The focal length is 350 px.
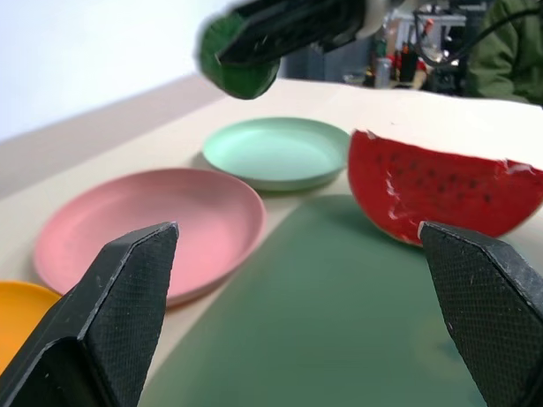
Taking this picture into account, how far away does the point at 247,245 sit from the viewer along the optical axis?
0.288 m

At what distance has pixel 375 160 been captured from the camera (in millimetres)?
307

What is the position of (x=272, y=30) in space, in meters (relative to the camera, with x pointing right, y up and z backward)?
(0.001, 0.111, -0.221)

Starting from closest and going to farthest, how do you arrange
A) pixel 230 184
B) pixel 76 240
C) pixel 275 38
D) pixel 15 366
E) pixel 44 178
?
1. pixel 15 366
2. pixel 275 38
3. pixel 76 240
4. pixel 230 184
5. pixel 44 178

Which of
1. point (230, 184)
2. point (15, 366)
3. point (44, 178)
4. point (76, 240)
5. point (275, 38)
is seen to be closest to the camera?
point (15, 366)

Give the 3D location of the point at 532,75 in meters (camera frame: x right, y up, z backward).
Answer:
(0.862, 0.424, -1.143)

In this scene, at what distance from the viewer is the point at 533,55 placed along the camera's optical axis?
43.97 inches

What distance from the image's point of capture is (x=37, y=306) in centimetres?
23.6

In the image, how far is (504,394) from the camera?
0.218ft

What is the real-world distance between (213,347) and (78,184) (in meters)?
0.293

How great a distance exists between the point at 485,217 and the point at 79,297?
27.8 cm

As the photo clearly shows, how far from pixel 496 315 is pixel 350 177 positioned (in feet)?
0.837

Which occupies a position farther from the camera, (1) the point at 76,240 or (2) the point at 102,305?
(1) the point at 76,240

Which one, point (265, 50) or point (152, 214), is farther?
point (152, 214)

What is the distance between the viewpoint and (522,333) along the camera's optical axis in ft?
0.203

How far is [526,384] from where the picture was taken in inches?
2.42

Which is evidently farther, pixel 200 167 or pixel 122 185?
pixel 200 167

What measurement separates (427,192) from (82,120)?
586 millimetres

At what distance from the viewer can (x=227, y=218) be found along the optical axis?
33.4cm

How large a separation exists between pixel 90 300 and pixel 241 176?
1.032 feet

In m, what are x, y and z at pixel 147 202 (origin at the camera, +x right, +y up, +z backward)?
(-0.128, 0.001, -0.359)

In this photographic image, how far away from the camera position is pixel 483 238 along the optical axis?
7.8cm
